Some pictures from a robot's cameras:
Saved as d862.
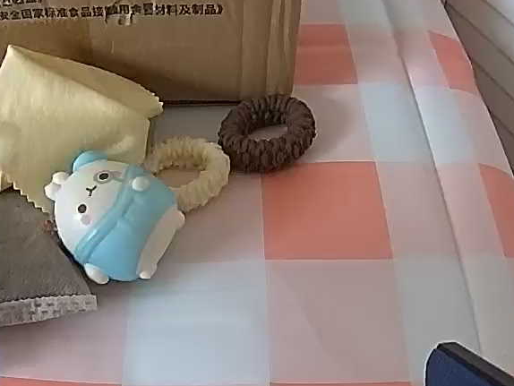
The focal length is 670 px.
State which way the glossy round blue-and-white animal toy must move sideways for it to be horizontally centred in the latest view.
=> right
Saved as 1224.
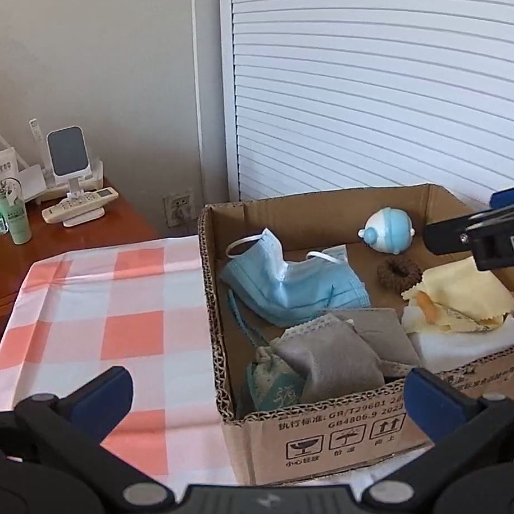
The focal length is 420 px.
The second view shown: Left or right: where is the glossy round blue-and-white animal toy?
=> right
